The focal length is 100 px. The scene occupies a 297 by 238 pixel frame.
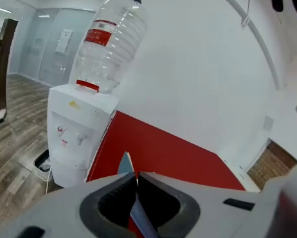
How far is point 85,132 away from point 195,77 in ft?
2.50

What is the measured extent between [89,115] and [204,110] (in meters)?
0.82

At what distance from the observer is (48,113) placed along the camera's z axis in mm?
313

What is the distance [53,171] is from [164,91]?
974 mm

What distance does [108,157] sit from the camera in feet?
0.89

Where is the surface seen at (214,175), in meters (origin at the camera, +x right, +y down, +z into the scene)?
(0.442, 0.360, 0.523)

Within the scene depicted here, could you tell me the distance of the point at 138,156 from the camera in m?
0.35

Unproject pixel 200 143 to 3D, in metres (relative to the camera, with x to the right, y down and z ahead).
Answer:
(0.510, 0.234, 0.891)

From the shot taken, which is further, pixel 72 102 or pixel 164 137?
pixel 164 137

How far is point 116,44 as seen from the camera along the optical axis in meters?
0.32

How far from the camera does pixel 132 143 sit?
0.41m

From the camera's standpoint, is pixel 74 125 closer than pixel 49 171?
Yes

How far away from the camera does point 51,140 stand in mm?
365

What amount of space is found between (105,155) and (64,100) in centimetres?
28.6

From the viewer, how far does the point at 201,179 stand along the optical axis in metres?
0.42

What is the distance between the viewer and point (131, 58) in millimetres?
429

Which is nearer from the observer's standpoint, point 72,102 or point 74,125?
point 72,102
